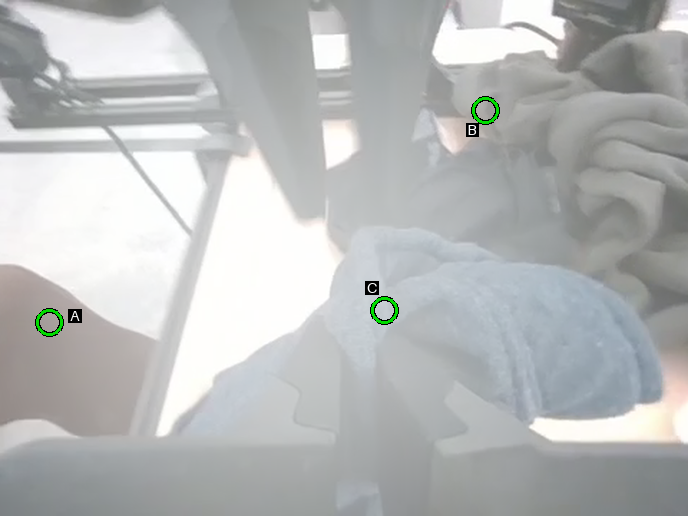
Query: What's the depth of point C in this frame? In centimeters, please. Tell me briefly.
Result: Roughly 9.4cm.
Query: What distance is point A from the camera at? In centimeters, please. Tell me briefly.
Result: 63.6cm from the camera.
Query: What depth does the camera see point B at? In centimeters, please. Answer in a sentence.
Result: Its depth is about 44.4cm.
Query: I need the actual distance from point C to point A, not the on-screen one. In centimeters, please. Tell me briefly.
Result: 69.9cm or so.
